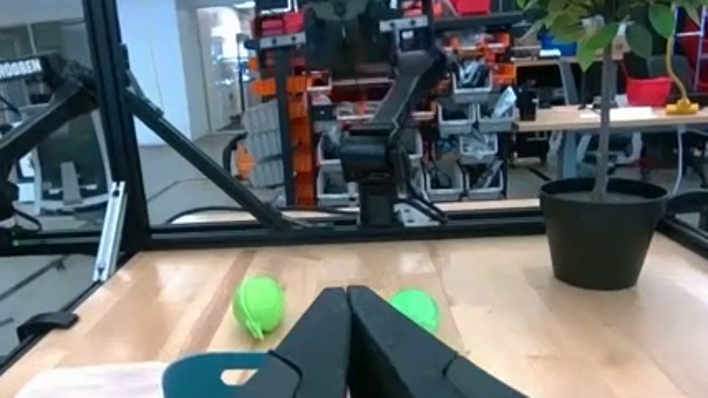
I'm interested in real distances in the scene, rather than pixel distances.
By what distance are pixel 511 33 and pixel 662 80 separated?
2.620 feet

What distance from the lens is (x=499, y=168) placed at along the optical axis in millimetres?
2364

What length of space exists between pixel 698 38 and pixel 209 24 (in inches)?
147.83

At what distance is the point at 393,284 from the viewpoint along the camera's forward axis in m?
0.613

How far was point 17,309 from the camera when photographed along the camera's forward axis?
7.756 feet

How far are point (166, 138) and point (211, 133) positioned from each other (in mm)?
4338

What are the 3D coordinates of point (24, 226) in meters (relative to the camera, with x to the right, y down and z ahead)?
(-0.518, 0.042, 0.786)

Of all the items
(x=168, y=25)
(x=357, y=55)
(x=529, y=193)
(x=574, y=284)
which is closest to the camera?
(x=357, y=55)

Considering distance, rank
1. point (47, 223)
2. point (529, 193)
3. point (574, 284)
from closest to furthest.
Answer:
point (574, 284) < point (47, 223) < point (529, 193)

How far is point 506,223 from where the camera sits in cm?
75.5

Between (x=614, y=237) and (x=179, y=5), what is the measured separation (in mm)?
4997

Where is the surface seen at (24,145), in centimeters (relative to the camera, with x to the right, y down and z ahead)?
(-49.2, -8.1, 75.0)

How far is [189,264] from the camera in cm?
69.3

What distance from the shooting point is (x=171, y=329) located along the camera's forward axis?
519 millimetres

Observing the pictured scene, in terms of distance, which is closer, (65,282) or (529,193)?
(65,282)

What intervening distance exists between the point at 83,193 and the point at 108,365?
300.7 cm

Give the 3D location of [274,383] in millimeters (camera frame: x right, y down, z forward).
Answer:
(-10, 22, 64)

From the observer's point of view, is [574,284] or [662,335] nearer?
[662,335]

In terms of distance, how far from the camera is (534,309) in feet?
1.782

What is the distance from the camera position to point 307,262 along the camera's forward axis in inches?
26.99

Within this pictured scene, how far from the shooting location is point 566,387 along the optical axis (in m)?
0.419

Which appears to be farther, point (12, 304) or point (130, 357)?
point (12, 304)

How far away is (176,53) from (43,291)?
9.484 ft
